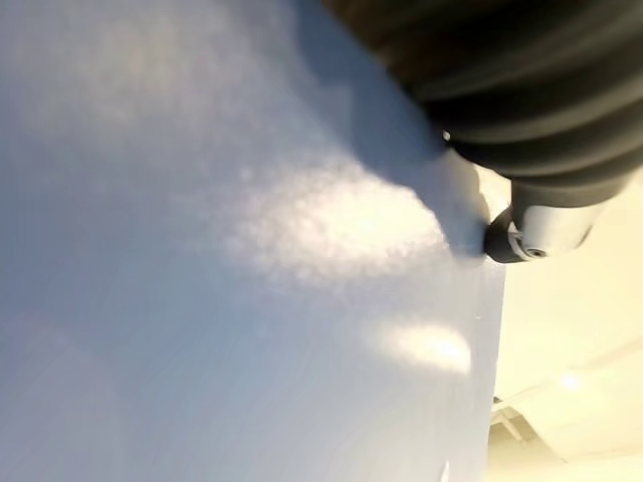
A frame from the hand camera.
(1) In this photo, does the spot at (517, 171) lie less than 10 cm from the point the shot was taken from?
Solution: Yes.
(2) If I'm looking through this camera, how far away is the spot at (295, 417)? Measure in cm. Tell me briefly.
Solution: About 6.7 cm from the camera.
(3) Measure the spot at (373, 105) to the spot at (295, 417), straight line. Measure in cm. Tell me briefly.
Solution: Somewhere around 7.0 cm.
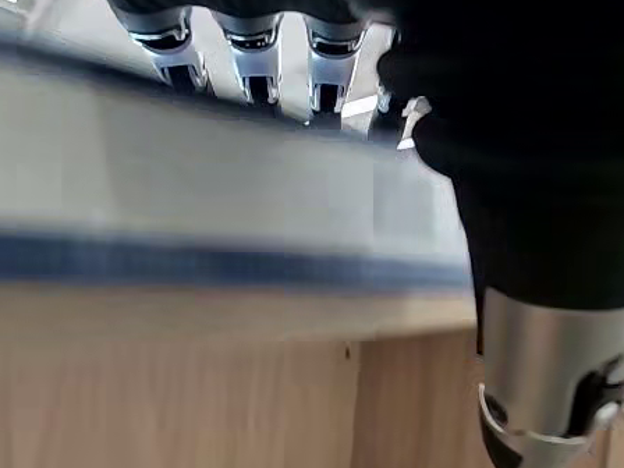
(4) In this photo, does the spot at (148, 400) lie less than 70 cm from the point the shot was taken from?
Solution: Yes.
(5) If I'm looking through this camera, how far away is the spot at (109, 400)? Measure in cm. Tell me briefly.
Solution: About 28.0 cm from the camera.
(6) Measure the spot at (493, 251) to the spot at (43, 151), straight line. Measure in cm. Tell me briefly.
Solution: Somewhere around 8.8 cm.
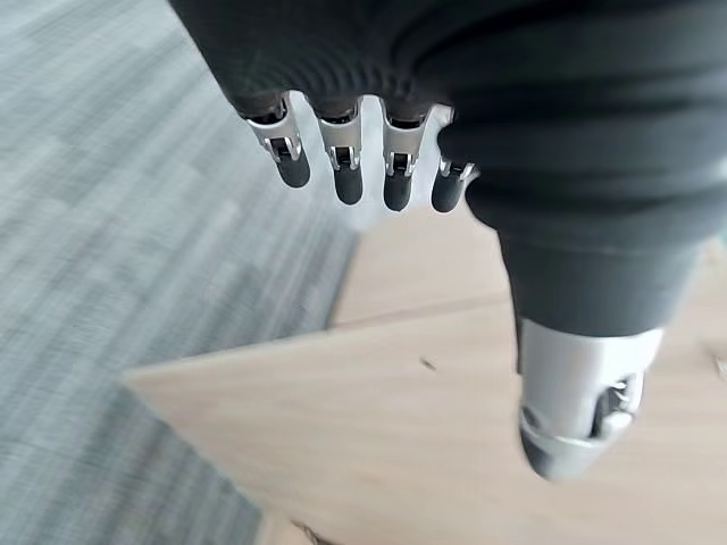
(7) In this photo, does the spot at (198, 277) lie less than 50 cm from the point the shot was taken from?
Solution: No.
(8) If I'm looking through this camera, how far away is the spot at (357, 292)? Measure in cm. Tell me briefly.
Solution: About 104.6 cm from the camera.
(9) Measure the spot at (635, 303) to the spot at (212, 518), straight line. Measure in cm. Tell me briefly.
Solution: Somewhere around 83.8 cm.
